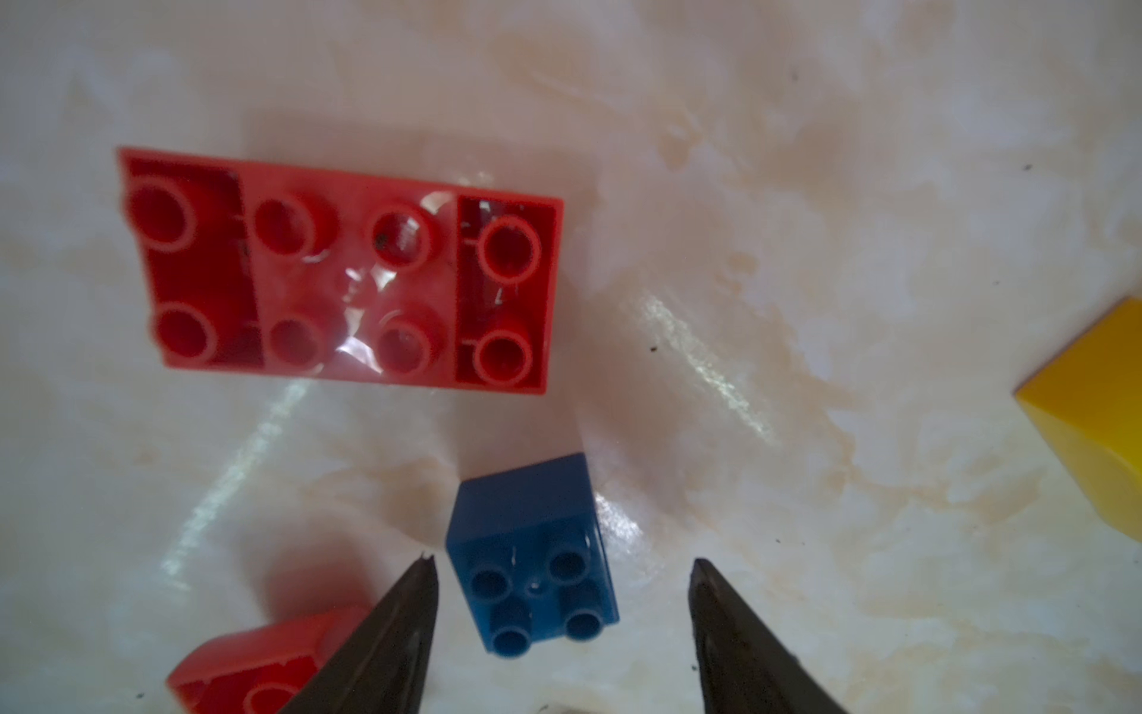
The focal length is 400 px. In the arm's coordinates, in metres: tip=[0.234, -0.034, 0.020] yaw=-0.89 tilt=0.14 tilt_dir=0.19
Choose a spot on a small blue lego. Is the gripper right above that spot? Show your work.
Small blue lego: at (525, 544)
Where the gripper would land: (559, 580)
Gap right in the picture ≈ -0.007 m
Gap up in the picture ≈ 0.015 m
Picture right, in the arm's axes = (cos(yaw), sin(yaw)) = (cos(-0.89), sin(-0.89)) = (0.629, -0.777)
Picture up, in the arm's axes = (-sin(yaw), cos(yaw)) = (0.777, 0.629)
Move = gap right × picture right + gap up × picture up = -0.007 × (0.629, -0.777) + 0.015 × (0.777, 0.629) = (0.007, 0.015) m
Goal = tip + move = (0.234, -0.034) + (0.007, 0.015) = (0.241, -0.019) m
Length of the move = √(0.007² + 0.015²) = 0.017 m
Lined up (within 0.02 m)? 0.017 < 0.02, so yes
